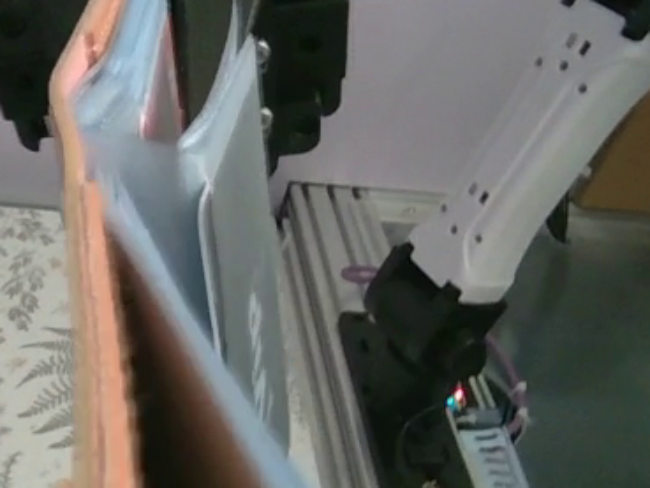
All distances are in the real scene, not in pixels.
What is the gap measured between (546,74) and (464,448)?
30.1cm

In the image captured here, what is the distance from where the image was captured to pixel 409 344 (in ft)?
1.856

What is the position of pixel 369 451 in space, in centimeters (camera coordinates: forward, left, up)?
(61.6, -3.2, -16.4)

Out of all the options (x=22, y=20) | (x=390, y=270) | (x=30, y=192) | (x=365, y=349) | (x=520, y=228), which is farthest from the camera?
(x=30, y=192)

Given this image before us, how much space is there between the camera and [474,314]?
21.78 inches

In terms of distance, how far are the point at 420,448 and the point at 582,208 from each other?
0.469 metres

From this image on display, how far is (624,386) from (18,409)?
0.534 m

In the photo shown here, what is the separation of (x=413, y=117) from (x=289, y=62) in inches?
25.96

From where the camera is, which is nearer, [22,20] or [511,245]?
[22,20]

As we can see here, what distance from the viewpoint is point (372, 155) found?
888 mm

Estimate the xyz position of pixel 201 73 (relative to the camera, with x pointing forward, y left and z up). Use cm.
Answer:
(16.9, 2.8, 3.8)

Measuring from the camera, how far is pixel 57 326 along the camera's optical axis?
2.063ft

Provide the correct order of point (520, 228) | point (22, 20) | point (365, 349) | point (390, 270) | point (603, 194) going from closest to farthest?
1. point (22, 20)
2. point (520, 228)
3. point (390, 270)
4. point (365, 349)
5. point (603, 194)

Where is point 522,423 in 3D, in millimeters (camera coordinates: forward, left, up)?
(668, -157, -148)

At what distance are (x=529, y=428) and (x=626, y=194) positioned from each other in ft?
1.310

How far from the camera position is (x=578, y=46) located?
48.1 cm

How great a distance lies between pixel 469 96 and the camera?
2.839 ft

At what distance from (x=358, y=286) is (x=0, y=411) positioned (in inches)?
14.50

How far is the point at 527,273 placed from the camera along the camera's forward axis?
0.849 meters

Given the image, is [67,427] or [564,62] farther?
[67,427]

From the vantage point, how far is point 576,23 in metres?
0.484

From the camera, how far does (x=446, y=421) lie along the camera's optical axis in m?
0.641
